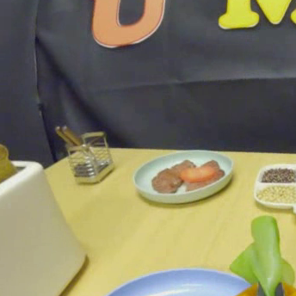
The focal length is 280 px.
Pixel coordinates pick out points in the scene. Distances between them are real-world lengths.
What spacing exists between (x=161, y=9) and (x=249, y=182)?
2.217 ft

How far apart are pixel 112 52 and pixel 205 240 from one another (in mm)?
786

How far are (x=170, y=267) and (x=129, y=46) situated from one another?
30.89 inches

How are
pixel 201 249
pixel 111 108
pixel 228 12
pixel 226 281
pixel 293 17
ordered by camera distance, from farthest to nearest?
pixel 111 108, pixel 228 12, pixel 293 17, pixel 201 249, pixel 226 281

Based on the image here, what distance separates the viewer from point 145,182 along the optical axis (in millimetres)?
583

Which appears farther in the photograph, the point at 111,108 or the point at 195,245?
the point at 111,108

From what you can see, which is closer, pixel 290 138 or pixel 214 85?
pixel 290 138

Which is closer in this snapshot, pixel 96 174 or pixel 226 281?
pixel 226 281

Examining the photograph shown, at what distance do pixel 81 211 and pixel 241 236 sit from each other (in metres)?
0.328

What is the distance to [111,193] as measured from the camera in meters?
0.598

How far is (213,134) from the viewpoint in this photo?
822 mm

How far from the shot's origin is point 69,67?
998 millimetres

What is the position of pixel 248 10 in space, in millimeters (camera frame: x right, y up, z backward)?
(231, 452, -662)

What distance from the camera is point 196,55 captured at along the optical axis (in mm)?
776

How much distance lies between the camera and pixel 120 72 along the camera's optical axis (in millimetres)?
916

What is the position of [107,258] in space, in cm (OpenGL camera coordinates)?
(-7.2, -17.1, -36.9)

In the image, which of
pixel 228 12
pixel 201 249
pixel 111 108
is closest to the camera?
pixel 201 249

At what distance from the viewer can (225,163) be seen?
573mm

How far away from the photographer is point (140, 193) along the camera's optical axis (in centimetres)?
56.6

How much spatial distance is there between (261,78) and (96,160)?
0.497 meters

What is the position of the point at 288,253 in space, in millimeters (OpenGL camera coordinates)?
(163, -152, -287)

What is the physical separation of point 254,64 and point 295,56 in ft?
0.384

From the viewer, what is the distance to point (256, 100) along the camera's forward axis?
72.2 cm
